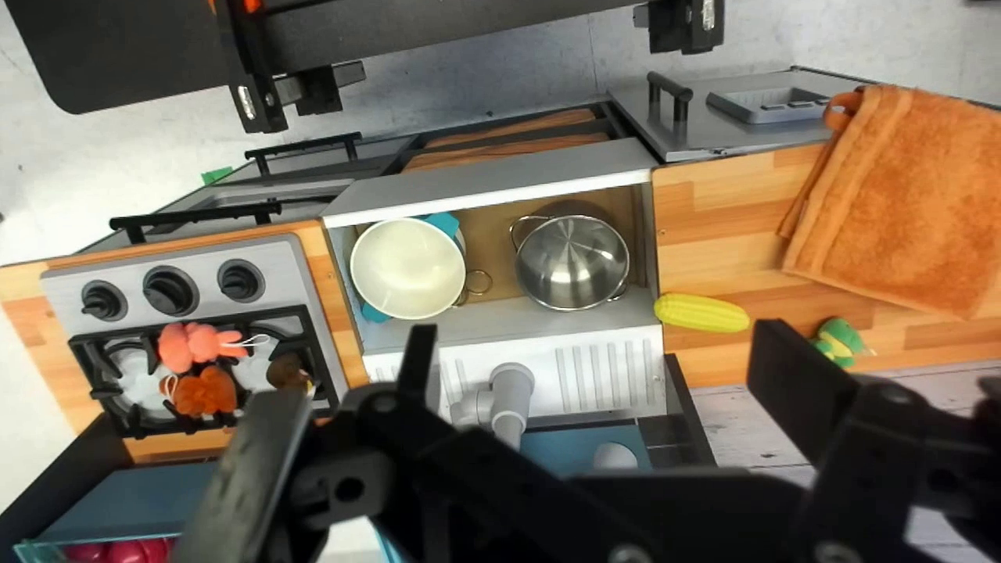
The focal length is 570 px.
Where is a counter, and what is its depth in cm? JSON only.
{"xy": [716, 206], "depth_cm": 53.6}
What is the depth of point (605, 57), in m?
1.025
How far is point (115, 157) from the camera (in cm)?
113.0
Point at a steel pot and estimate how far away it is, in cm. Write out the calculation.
Location: (573, 262)
Endpoints: (515, 263), (627, 246)
Apparent size = sqrt((627 - 515)^2 + (263 - 246)^2) = 113 px
True size: about 12.0 cm
Distance = focal length * true size / apparent size = 570 * 12.0 / 113 = 60.5 cm
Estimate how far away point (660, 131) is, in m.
0.621
